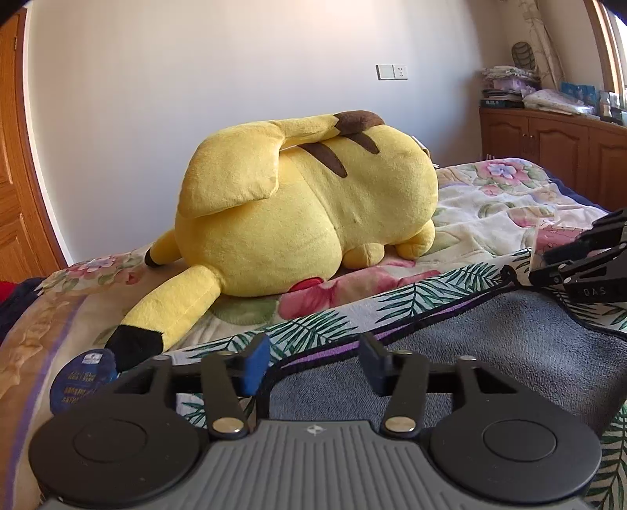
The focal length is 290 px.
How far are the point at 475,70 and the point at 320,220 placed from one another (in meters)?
1.716

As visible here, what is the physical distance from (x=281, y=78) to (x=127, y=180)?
2.871 ft

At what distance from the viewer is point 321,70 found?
1137mm

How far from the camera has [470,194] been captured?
23.54 inches

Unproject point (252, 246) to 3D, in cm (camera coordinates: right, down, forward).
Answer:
(-7.3, -2.9, 32.5)

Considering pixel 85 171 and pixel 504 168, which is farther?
pixel 85 171

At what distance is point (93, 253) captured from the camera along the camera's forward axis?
1.247 meters

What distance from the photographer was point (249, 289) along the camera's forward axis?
1.118 ft

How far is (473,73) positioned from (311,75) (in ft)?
3.257

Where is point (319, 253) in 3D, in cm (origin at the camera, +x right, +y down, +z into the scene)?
(0.4, -2.3, 35.8)

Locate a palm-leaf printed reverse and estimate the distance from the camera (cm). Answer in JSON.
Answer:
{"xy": [424, 299], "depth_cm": 28.6}

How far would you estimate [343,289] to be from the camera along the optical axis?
13.90 inches

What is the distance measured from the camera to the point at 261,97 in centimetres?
114.4

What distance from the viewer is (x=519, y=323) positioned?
212mm

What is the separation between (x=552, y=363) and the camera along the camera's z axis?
16.2 cm

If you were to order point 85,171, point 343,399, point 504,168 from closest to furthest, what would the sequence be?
point 343,399 < point 504,168 < point 85,171

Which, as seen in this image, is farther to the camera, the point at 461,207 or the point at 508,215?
the point at 461,207

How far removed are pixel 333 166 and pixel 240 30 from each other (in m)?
1.198
